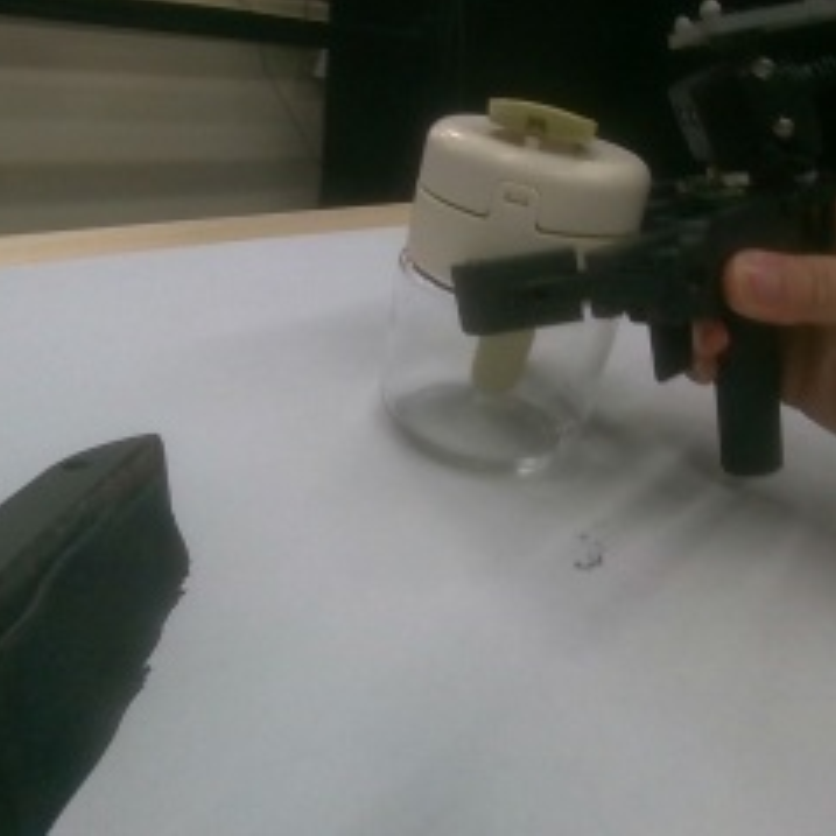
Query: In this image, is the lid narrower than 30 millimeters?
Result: Nope
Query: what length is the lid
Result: That's around 73 millimeters.
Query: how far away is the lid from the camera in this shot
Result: Close to 230 millimeters.
